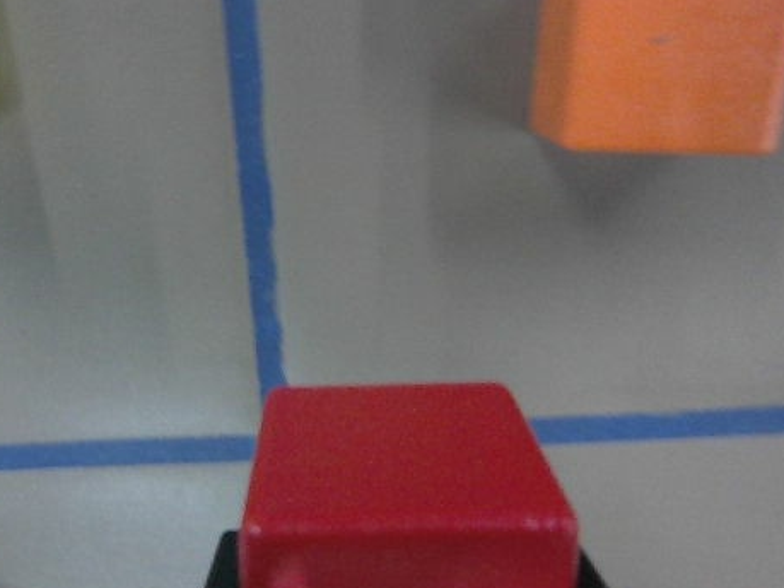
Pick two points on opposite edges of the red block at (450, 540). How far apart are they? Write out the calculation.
Real size ≈ 4.9 cm
Edges: (239, 540), (576, 540)
Apparent size = 576 - 239 = 337 px
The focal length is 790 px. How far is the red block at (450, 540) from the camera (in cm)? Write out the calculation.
Depth = focal length * real size / apparent size = 790 * 4.9 / 337 = 11.5 cm
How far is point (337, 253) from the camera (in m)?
0.247
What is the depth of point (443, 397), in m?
0.152
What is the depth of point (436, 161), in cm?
23.7
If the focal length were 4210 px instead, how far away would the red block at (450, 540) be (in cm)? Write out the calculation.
Depth = focal length * real size / apparent size = 4210 * 4.9 / 337 = 61.2 cm
